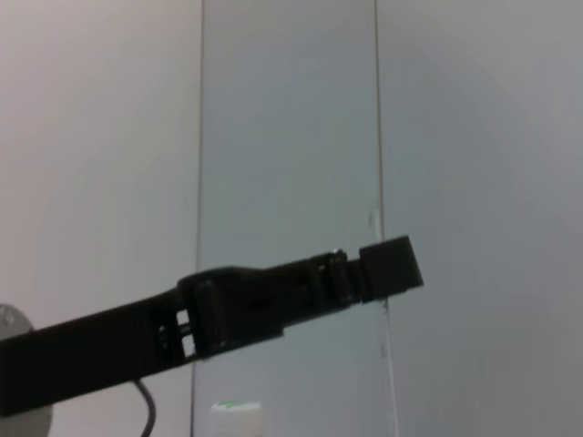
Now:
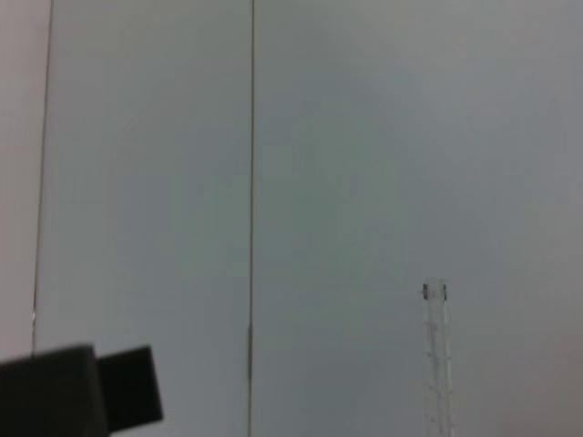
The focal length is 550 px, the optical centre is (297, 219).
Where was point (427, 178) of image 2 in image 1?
[541, 202]
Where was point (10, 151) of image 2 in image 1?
[173, 199]
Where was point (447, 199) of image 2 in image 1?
[561, 219]
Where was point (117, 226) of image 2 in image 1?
[264, 256]
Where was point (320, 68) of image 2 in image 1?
[437, 113]
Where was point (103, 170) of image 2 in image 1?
[250, 211]
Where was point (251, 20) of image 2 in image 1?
[374, 78]
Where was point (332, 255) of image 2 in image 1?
[457, 272]
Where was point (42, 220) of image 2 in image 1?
[199, 255]
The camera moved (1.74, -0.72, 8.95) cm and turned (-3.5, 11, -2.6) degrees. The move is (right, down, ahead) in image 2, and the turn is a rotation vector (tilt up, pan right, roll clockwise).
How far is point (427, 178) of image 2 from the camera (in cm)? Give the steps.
Same point in image 1: (541, 202)
Lens distortion: small
Without the rotation = (541, 202) rotated by (3.5, -11, 2.6) degrees = (425, 178)
Parallax in x = 425 - 427 = -2 px, too small to triangulate
Depth ≈ 39.5 cm
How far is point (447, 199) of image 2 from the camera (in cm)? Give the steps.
Same point in image 1: (561, 219)
Lens distortion: small
Without the rotation = (561, 219) rotated by (3.5, -11, 2.6) degrees = (441, 195)
Parallax in x = 441 - 447 = -6 px, too small to triangulate
Depth ≈ 38.5 cm
